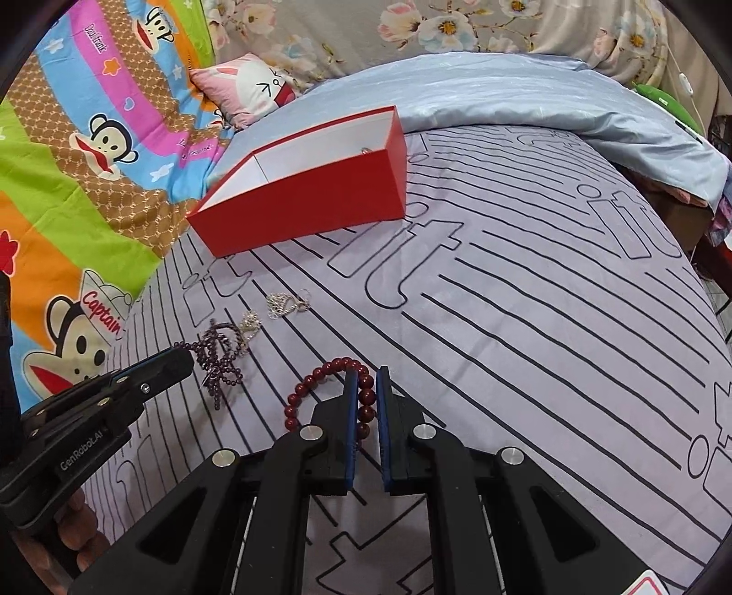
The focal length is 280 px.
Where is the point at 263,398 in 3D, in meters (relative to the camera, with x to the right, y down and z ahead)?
(-0.068, 0.059, 0.170)

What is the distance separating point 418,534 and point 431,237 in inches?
7.75

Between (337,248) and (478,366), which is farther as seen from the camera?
(337,248)

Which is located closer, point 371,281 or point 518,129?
point 371,281

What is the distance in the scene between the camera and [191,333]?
0.23 m

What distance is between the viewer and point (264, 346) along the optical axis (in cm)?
19.8

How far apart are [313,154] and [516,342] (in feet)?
1.20

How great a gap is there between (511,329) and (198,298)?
0.29 m

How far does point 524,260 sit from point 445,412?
4.55 inches

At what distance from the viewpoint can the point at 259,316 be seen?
8.61 inches

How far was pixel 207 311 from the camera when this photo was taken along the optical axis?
24.5 cm

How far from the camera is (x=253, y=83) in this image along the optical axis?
728mm

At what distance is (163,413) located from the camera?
0.19m

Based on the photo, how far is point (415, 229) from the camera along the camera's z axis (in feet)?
0.73

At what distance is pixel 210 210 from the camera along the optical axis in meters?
0.24

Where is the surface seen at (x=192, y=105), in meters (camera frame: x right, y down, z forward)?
(-0.578, -0.667, 0.620)

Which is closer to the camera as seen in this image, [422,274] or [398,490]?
[398,490]
